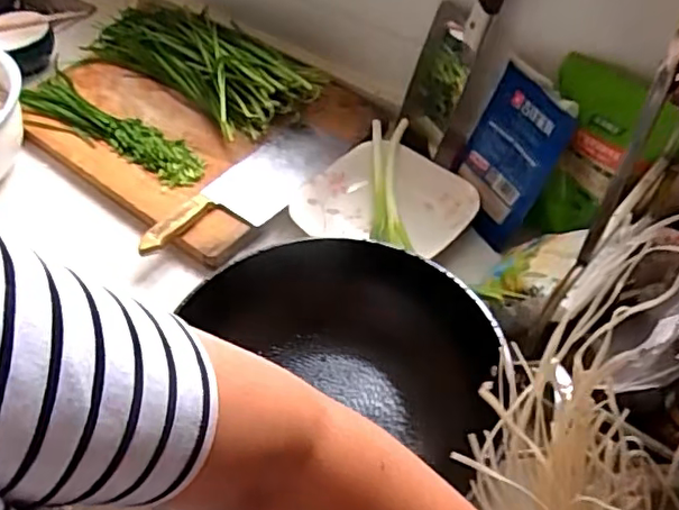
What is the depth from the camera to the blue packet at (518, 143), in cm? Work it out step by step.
Opposite edges: (552, 82), (476, 231)
True size across the line of sight ≈ 19.4 cm
Size in pixels = √((552 − 476)² + (231 − 82)²) = 167 px
Focal length ≈ 660 px
Distance from the camera = focal length × true size ÷ size in pixels = 660 × 19.4 ÷ 167 = 76.7 cm
